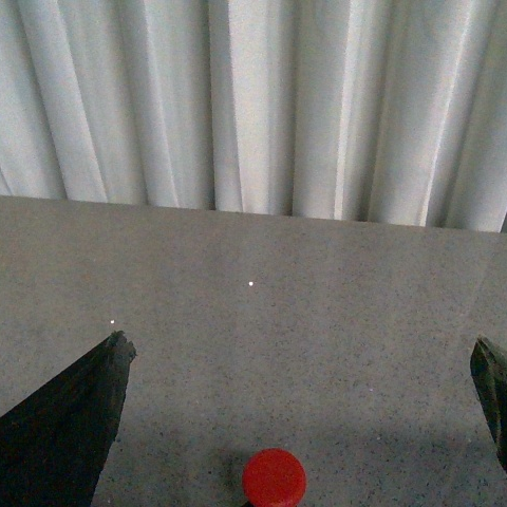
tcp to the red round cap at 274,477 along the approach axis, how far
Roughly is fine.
I'd say 3 in.
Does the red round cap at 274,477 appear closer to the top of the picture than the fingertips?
No.
